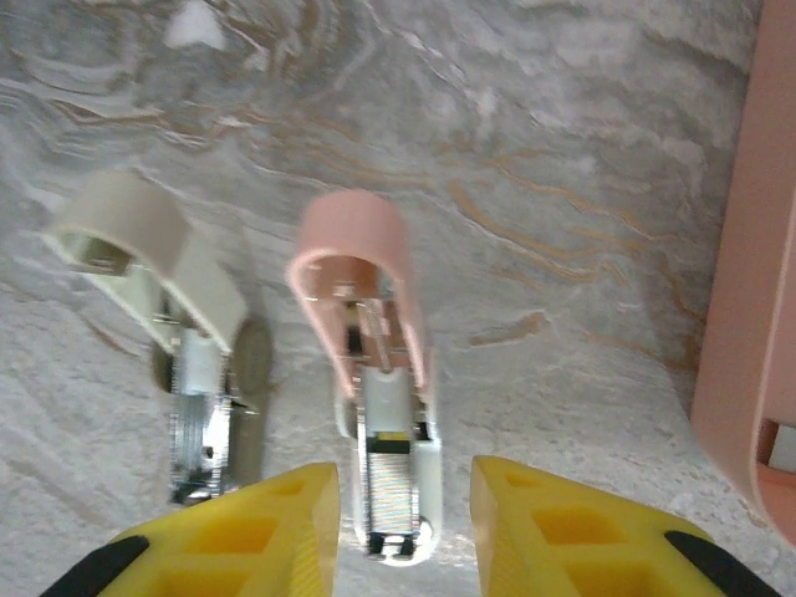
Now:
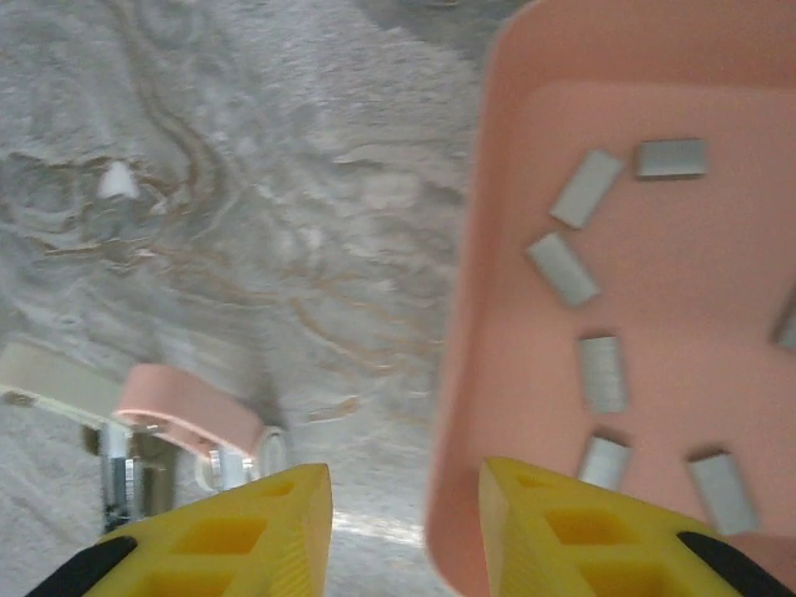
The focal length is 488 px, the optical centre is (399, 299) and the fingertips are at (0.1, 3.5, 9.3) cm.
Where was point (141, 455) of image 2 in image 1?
[239, 387]
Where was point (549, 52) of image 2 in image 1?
out of view
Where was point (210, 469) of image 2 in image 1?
[353, 404]
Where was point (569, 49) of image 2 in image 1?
out of view
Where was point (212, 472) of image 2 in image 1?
[350, 408]
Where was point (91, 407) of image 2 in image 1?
[196, 294]
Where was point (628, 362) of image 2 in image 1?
out of view
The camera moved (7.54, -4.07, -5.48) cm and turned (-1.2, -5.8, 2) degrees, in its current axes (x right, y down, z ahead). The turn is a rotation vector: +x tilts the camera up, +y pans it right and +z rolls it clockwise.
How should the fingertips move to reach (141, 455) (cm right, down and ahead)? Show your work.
Same point in image 1: (239, 387)
Lens distortion: small
Corrected for the turn = (239, 387) rotated by (1.2, 5.8, -2) degrees = (295, 379)
Shift in x = 295 - 141 = 154 px
Pixels from centre = 295 - 399 = -104 px
Depth = (focal length · move right - pixels from centre · move ahead) / shift = (488 · 7.54 - (-104) · (-5.48)) / 154 = (3679.52 - 569.92) / 154 = 3109.6 / 154 = 20.2 cm
Right of the camera ≈ -10.8 cm
Down from the camera ≈ 6.6 cm
Offset = (right, down, depth) - fingertips = (-10.8, 6.6, 20.2) - (0.1, 3.5, 9.3) = (-10.9, 3.1, 10.9) cm
Between the fingers? no
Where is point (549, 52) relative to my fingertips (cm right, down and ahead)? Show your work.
Same point in image 1: out of view, so can't triangulate
Depth by eye ≈ 16.1 cm
Right of the camera = (x - centre x) · depth / focal length = (549 - 399) · 16.1 / 488 = 4.9 cm
Down from the camera = (y - centre y) · depth / focal length = (52 - 299) · 16.1 / 488 = -8.1 cm
Offset = (right, down, depth) - fingertips = (4.9, -8.1, 16.1) - (0.1, 3.5, 9.3) = (4.8, -11.6, 6.8) cm
Between the fingers? no
